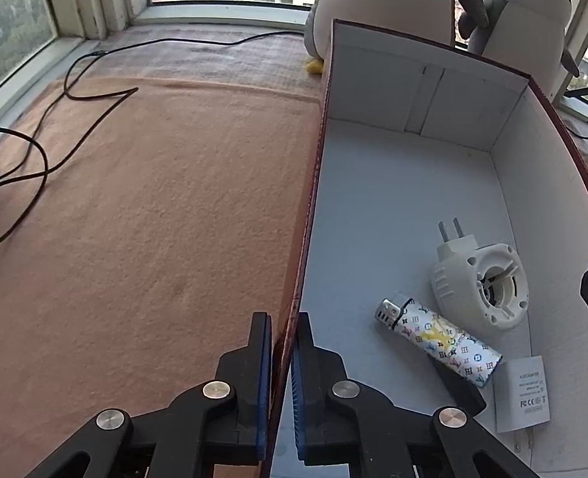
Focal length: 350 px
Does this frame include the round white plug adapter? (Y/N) Y
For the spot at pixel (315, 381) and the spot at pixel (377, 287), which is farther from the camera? spot at pixel (377, 287)
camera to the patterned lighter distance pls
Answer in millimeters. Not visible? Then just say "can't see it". 175
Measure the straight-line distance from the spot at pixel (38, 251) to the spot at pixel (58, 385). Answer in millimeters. 110
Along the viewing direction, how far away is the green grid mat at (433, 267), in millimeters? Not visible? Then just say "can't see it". can't see it
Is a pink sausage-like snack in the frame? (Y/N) N
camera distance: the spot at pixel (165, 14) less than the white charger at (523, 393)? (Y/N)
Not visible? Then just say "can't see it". N
